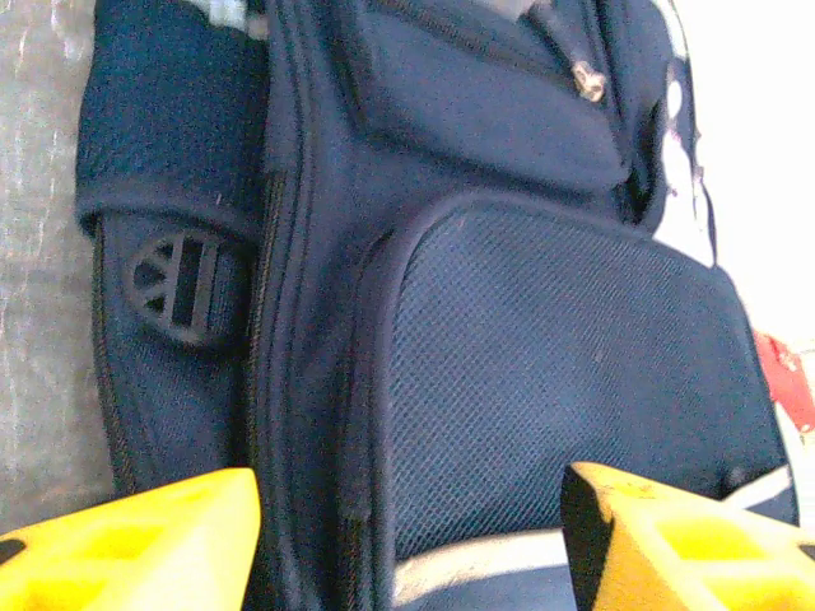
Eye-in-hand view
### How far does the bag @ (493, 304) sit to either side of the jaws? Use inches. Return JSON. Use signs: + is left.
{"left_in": -0.9}

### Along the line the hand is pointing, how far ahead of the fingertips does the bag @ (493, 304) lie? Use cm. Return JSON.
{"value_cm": 5.3}

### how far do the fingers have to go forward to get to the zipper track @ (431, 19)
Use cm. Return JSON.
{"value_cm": 10.6}

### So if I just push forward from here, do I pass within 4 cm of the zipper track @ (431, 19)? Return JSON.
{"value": false}

